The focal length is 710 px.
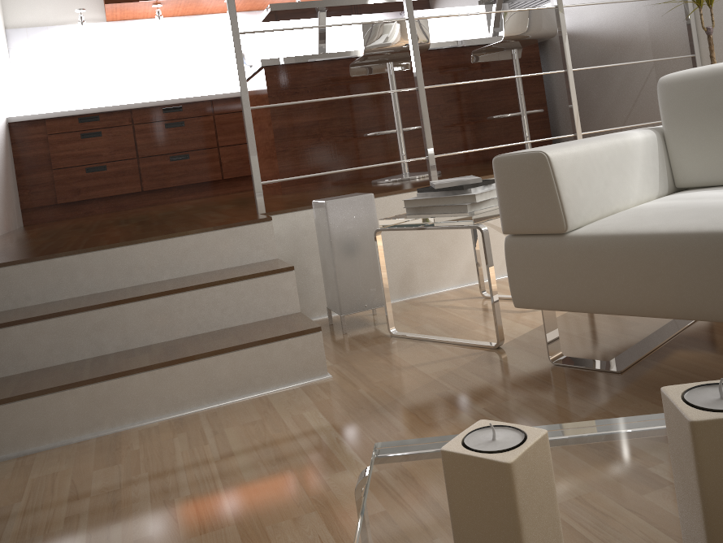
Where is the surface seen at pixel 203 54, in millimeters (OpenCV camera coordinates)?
(-1398, -1894, 6067)

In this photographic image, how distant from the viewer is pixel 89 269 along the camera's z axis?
2375 millimetres

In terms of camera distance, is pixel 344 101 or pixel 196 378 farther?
pixel 344 101

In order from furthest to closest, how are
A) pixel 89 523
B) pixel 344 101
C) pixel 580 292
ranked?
pixel 344 101 > pixel 580 292 > pixel 89 523

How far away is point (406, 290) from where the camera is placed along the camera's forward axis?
3.01 metres

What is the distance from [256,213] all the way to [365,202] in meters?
0.51

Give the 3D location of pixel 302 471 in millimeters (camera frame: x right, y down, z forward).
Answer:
(-122, 405, 1563)

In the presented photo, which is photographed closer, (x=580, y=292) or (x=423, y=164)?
(x=580, y=292)

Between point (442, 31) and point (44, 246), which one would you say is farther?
point (442, 31)

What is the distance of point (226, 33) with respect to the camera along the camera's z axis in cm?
611

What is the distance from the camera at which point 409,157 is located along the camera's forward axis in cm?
432

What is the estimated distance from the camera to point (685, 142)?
6.61 ft

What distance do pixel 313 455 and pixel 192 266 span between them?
1.06 m

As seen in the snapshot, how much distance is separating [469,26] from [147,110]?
2.62m

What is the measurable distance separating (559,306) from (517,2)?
391 centimetres

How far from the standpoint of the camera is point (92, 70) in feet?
19.0

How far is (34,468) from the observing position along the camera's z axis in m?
1.81

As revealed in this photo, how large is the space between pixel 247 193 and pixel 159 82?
1.66 m

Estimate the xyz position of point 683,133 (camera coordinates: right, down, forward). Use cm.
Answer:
(93, -39, 202)

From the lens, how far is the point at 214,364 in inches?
80.3

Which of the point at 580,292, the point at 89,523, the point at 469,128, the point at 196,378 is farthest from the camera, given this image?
the point at 469,128

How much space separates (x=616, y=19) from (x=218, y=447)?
10.9 feet

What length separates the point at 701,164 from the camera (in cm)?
199
